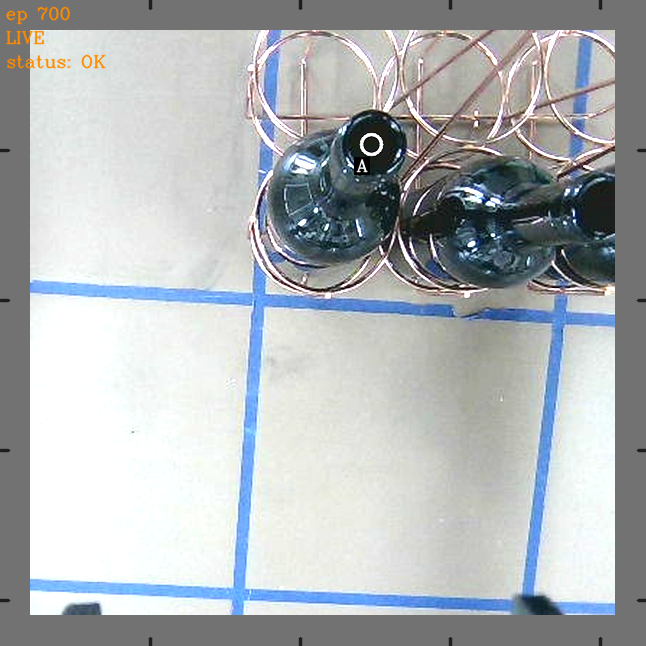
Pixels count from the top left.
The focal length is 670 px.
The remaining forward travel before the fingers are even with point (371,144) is 12 cm.
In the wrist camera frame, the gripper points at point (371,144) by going up.
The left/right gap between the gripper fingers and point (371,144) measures 3 cm to the right.
